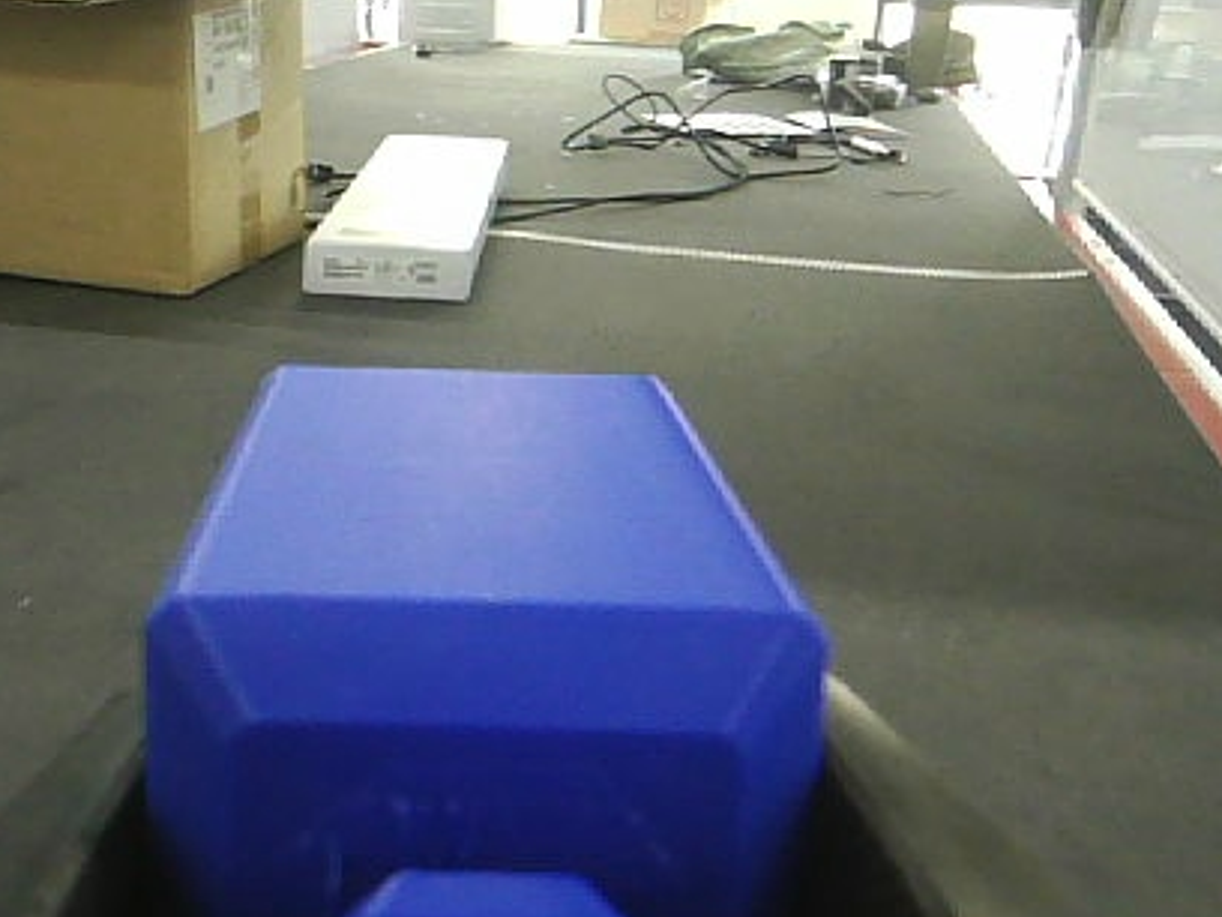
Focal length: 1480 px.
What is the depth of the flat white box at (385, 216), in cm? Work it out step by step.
Actual size ≈ 14.7 cm
Edge pixels: (323, 213), (488, 221)
Apparent size = √((488 − 323)² + (221 − 213)²) = 165 px
Depth = focal length × actual size / apparent size = 1480 × 14.7 / 165 = 131.9 cm
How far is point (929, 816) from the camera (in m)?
0.097
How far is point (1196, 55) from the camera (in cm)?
131.5
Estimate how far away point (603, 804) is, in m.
0.092
